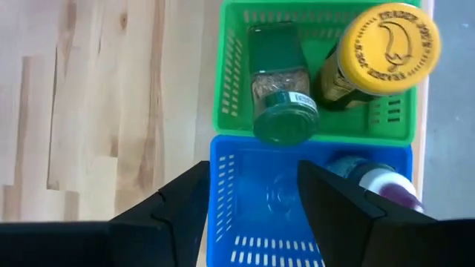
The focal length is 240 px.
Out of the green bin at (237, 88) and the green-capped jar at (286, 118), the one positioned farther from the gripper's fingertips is the green bin.
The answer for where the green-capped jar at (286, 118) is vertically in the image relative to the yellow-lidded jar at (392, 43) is down.
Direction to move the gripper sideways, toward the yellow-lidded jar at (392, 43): right.
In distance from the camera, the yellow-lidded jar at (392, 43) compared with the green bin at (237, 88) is closer.
